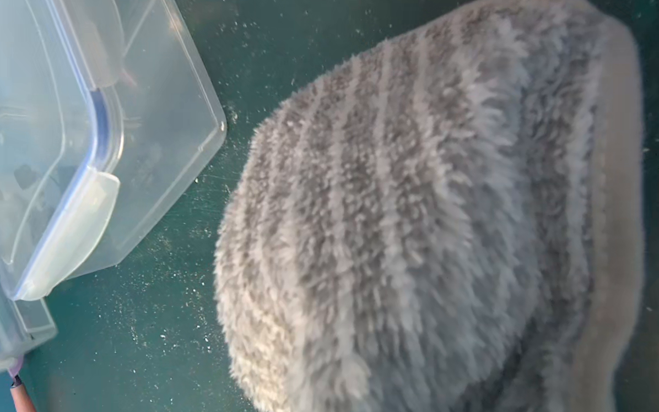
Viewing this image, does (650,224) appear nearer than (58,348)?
Yes

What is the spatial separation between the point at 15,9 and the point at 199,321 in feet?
0.718

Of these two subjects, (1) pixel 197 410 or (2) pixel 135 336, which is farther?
(2) pixel 135 336

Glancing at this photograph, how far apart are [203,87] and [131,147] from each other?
68 millimetres

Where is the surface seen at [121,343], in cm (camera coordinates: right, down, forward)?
(-22.0, 13.6, 38.4)

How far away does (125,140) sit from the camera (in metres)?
0.196

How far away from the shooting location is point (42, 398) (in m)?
0.577

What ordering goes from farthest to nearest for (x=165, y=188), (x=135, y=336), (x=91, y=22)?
(x=135, y=336) → (x=165, y=188) → (x=91, y=22)

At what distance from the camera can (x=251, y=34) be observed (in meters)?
0.226

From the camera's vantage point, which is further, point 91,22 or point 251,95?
point 251,95

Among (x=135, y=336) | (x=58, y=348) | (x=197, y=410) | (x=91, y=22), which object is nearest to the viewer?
(x=91, y=22)

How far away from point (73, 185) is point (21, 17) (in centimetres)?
10.1

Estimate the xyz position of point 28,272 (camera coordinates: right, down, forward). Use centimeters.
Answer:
(-20.3, 4.2, 24.8)

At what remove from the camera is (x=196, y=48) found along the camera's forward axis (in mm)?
257

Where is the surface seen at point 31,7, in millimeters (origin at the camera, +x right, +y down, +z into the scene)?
(-158, -97, 202)

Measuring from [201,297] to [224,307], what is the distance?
21.4 centimetres

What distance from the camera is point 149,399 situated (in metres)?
0.362

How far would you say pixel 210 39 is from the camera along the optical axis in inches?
9.77

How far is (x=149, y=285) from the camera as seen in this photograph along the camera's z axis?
334 millimetres

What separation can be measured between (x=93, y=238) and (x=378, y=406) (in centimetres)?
23.1

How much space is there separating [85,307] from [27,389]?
1.171 feet

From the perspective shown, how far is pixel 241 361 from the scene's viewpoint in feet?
0.292

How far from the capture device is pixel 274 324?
8.2 centimetres
